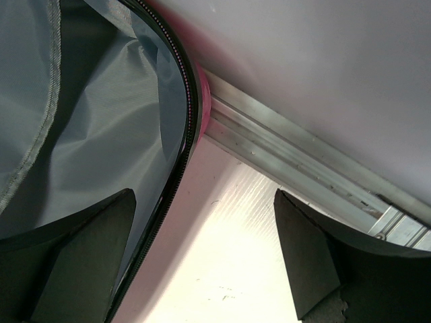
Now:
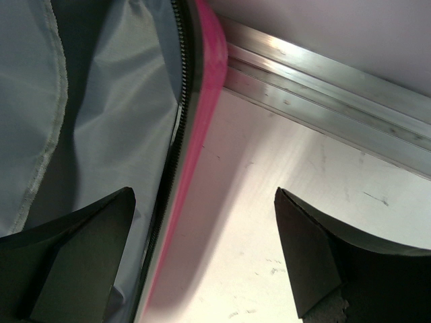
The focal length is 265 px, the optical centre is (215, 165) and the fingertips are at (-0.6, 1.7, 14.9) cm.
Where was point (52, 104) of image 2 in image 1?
[36, 125]
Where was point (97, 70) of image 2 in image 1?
[86, 99]
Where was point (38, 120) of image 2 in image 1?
[17, 138]
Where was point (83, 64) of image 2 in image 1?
[74, 93]
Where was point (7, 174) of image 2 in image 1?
out of view
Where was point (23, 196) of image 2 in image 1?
out of view
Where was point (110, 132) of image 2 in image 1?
[88, 158]
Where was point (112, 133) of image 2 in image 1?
[89, 158]
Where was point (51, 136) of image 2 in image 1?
[29, 154]
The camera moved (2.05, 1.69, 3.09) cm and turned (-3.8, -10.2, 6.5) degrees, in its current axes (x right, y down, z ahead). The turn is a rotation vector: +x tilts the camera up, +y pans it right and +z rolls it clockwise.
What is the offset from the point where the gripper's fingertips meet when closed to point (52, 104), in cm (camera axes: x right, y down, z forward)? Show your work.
Same point in image 1: (36, 125)
Lens distortion: small
With the camera's turn undone = (36, 125) rotated by (3.8, 10.2, -6.5) degrees = (93, 128)
Disparity in x = 93 - 52 = 41 px
Pixels from centre = 93 - 215 = -122 px
Depth = (focal length * move right - pixels from centre * move ahead) / disparity = (265 * 2.05 - (-122) * 3.09) / 41 = (543.25 - (-376.98)) / 41 = 920.23 / 41 = 22.4 cm
Right of the camera: about -14.0 cm
Down from the camera: about -5.2 cm
From the fingertips = (right, down, depth) - fingertips = (-14.0, -5.2, 22.4) - (-0.6, 1.7, 14.9) = (-13.4, -6.9, 7.5) cm
Between the fingers? no
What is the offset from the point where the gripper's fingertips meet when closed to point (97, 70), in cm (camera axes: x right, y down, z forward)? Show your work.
Same point in image 1: (86, 99)
Lens distortion: small
With the camera's turn undone = (86, 99) rotated by (3.8, 10.2, -6.5) degrees = (132, 97)
Disparity in x = 132 - 97 = 35 px
Pixels from centre = 132 - 215 = -83 px
Depth = (focal length * move right - pixels from centre * move ahead) / disparity = (265 * 2.05 - (-83) * 3.09) / 35 = (543.25 - (-256.47)) / 35 = 799.72 / 35 = 22.8 cm
Right of the camera: about -10.3 cm
Down from the camera: about -8.3 cm
From the fingertips = (right, down, depth) - fingertips = (-10.3, -8.3, 22.8) - (-0.6, 1.7, 14.9) = (-9.7, -10.0, 7.9) cm
Between the fingers? no
